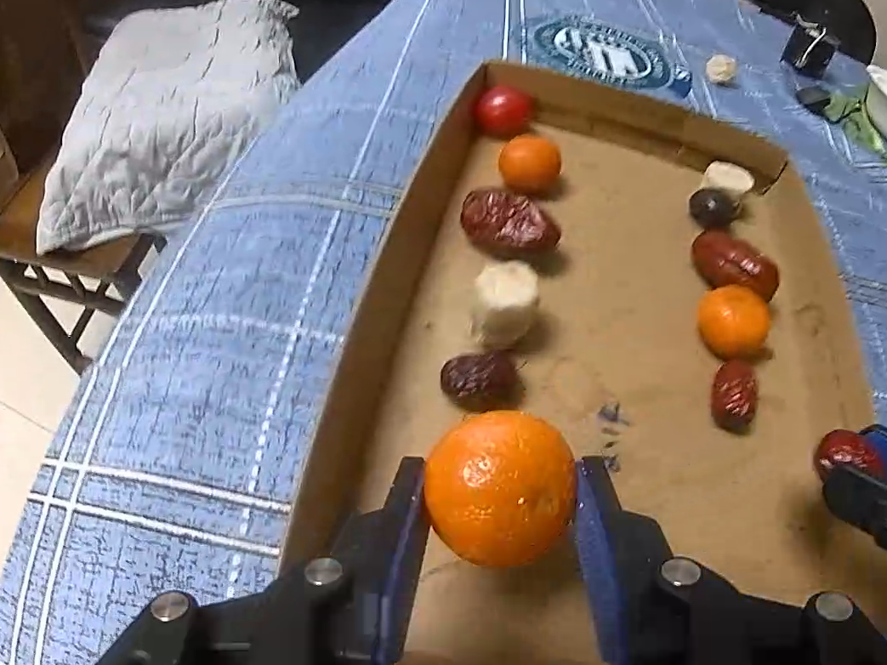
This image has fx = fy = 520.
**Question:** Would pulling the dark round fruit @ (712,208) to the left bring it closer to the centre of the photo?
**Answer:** Yes

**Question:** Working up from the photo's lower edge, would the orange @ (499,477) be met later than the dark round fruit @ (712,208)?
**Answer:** No

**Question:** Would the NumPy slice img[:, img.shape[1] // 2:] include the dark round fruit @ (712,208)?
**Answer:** Yes

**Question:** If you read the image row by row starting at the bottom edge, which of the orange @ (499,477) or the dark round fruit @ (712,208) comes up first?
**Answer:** The orange

